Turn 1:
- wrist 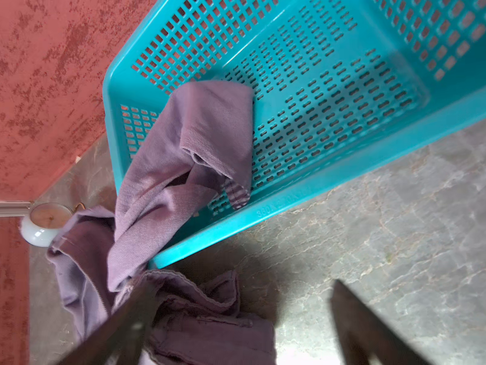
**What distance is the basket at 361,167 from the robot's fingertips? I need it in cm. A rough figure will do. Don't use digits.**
nine centimetres

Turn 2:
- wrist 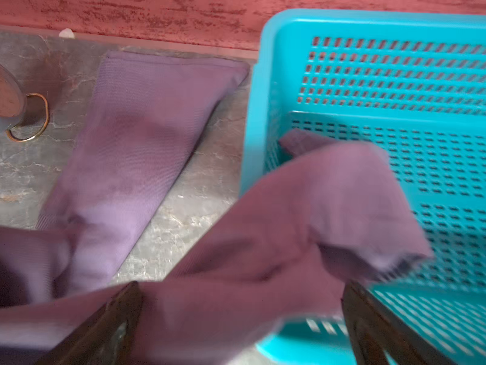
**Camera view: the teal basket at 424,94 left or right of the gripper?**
right

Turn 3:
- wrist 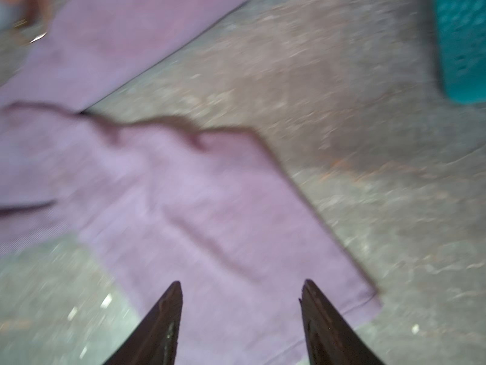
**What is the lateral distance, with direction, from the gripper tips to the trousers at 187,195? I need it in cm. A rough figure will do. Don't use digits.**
left: six centimetres

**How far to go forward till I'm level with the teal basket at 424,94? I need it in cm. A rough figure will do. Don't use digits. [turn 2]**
nineteen centimetres

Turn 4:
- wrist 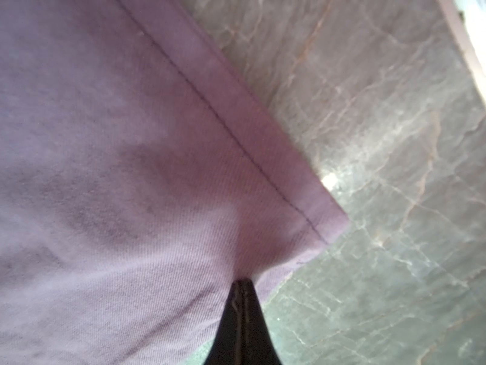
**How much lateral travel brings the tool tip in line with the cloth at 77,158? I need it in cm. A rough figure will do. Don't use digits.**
left: seven centimetres

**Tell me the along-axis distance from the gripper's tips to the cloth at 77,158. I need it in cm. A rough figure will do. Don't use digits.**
two centimetres

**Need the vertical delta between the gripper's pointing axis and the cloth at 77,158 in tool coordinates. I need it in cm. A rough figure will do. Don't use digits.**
up: six centimetres

